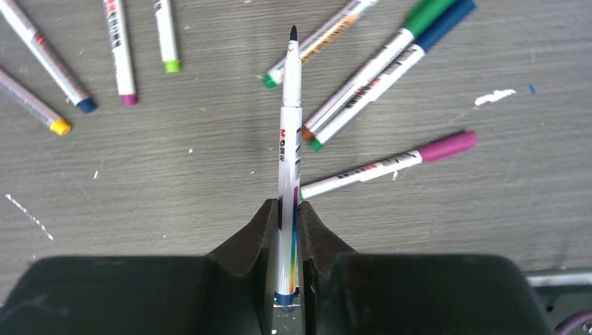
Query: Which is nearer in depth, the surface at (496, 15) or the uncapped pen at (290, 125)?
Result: the uncapped pen at (290, 125)
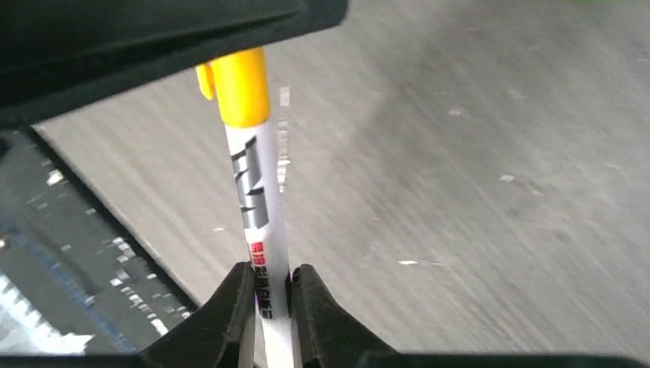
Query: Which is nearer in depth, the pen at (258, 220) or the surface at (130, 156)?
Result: the pen at (258, 220)
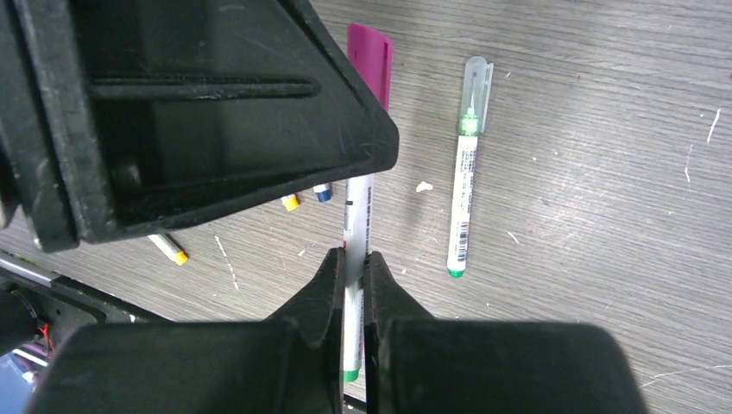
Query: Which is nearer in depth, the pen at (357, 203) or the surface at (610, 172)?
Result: the pen at (357, 203)
